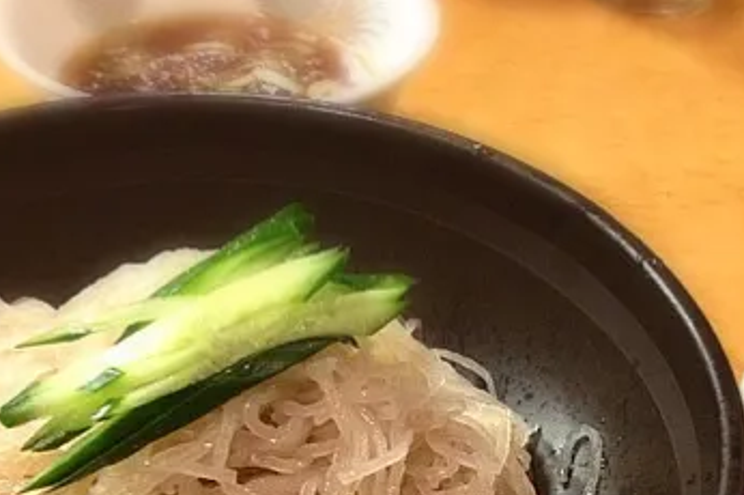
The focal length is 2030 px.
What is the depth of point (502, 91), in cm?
65.6
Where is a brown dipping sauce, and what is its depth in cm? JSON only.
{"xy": [207, 57], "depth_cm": 61.5}
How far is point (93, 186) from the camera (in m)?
0.508
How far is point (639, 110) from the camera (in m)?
0.649
